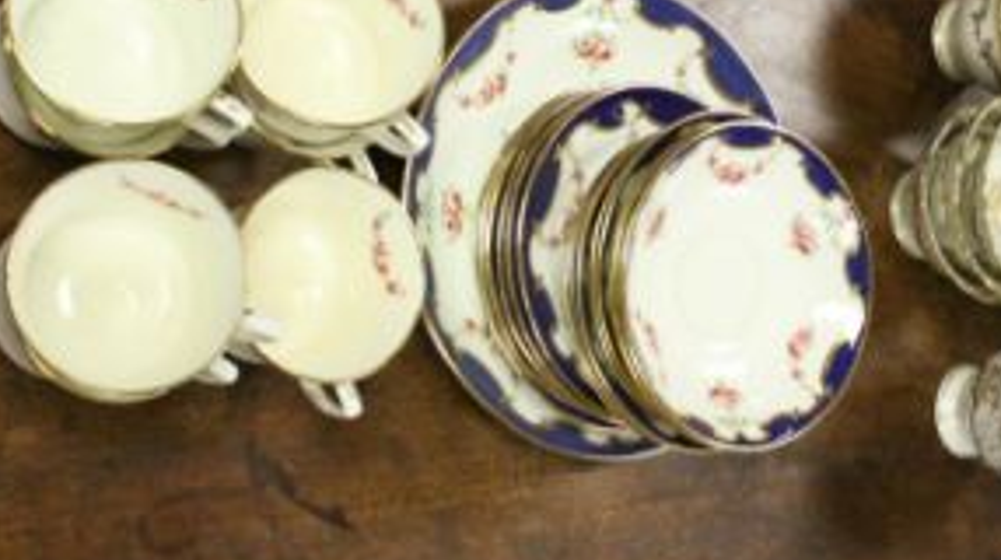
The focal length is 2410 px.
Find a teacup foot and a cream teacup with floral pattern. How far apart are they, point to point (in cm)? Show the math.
Teacup foot: at (5, 85), depth ≈ 93.3 cm
Cream teacup with floral pattern: at (330, 281), depth ≈ 99.0 cm
Offset across the image ≈ 14.0 cm
Depth offset = 99.0 − 93.3 = 5.7 cm
Distance = √(offset across the image² + depth offset²) = √(14.0² + 5.7²) = 15.1 cm
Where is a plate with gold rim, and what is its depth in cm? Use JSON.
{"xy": [495, 110], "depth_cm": 105.7}
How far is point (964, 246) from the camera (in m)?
1.14
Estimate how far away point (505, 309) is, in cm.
102.8
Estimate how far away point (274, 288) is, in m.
0.98
